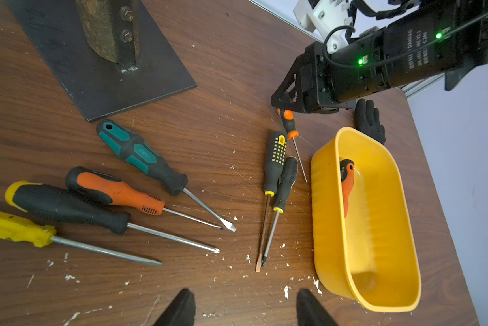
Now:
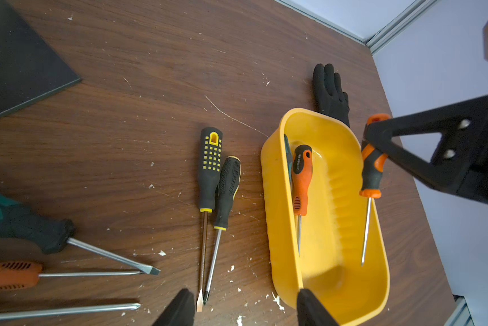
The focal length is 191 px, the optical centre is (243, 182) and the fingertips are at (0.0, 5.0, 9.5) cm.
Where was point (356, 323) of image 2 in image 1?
[389, 310]
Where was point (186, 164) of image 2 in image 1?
[256, 157]
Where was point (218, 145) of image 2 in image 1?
[284, 145]
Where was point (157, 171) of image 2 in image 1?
[237, 157]
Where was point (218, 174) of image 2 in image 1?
[282, 167]
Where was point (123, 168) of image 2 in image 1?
[216, 150]
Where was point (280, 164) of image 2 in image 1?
[334, 167]
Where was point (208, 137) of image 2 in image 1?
[277, 138]
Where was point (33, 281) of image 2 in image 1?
[160, 211]
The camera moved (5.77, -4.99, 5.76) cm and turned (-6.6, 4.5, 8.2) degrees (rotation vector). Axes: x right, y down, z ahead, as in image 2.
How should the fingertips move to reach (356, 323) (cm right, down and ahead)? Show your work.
Match in image 1: (389, 310)
Lens distortion: small
Without the rotation = (389, 310) rotated by (6.6, -4.5, -8.2) degrees = (372, 256)
Shift in y = 256 - 323 = -67 px
Pixels from centre = 256 - 182 = 74 px
Depth = (focal length × move down - pixels from centre × move ahead) / shift = (191 × (-4.99) - 74 × 5.76) / (-67) = (-953.09 - 426.24) / (-67) = -1379.33 / (-67) = 20.6 cm
Right of the camera ≈ 12.2 cm
Down from the camera ≈ 14.1 cm
From the fingertips = (right, down, depth) - fingertips = (12.2, 14.1, 20.6) - (0.0, 5.0, 9.5) = (12.2, 9.1, 11.1) cm
If I closed now, would that point be between the fingertips? no
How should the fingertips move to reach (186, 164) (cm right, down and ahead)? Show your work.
Match in image 1: (256, 157)
Lens distortion: small
Without the rotation = (256, 157) rotated by (6.6, -4.5, -8.2) degrees = (236, 134)
Shift in x = 236 - 186 = 50 px
Pixels from centre = 236 - 243 = -7 px
Depth = (focal length × move right - pixels from centre × move ahead) / shift = (191 × 5.77 - (-7) × 5.76) / 50 = (1102.07 - (-40.32)) / 50 = 1142.39 / 50 = 22.8 cm
Right of the camera = (x - centre x) × depth / focal length = (186 - 243) × 22.8 / 191 = -6.8 cm
Down from the camera = (y - centre y) × depth / focal length = (164 - 182) × 22.8 / 191 = -2.1 cm
From the fingertips = (right, down, depth) - fingertips = (-6.8, -2.1, 22.8) - (0.0, 5.0, 9.5) = (-6.8, -7.1, 13.3) cm
If I closed now, would that point be between the fingertips? no
